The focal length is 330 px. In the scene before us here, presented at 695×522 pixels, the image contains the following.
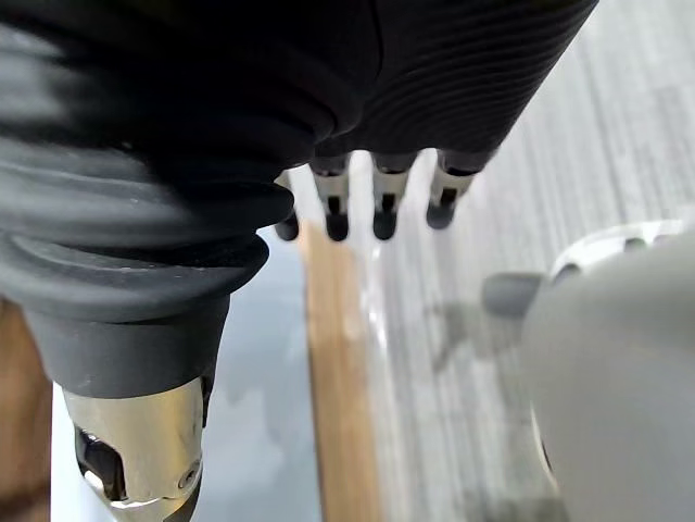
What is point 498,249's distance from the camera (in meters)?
0.53

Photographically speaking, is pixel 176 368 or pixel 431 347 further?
pixel 431 347

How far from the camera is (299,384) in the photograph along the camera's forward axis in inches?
18.93

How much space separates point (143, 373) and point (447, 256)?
1.801 ft

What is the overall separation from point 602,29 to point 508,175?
0.27 m

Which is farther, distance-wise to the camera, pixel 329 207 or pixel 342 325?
pixel 342 325

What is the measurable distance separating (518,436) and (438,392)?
0.411ft

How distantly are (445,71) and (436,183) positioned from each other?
7.5 cm

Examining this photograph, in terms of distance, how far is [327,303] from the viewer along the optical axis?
61.8 centimetres

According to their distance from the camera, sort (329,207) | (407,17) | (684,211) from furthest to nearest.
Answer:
(684,211) > (329,207) > (407,17)

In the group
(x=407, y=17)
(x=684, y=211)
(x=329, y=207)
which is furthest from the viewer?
(x=684, y=211)

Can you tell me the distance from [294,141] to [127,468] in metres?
0.07

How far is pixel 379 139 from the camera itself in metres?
0.09

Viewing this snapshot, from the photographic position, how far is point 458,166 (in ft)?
0.35

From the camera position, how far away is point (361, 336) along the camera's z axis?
599mm

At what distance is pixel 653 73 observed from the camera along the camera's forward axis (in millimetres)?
477

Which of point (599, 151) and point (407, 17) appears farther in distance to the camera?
point (599, 151)

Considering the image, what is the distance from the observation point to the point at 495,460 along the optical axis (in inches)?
19.40

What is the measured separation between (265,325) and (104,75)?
0.40 meters

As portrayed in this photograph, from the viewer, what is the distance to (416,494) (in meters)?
0.53

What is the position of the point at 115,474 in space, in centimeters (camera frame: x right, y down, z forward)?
(-4.3, 3.9, 6.3)

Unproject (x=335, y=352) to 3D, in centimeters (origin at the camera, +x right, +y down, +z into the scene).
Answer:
(-0.6, 14.6, 60.6)

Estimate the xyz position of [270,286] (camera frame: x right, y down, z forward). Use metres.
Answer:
(-0.092, 0.018, 0.450)
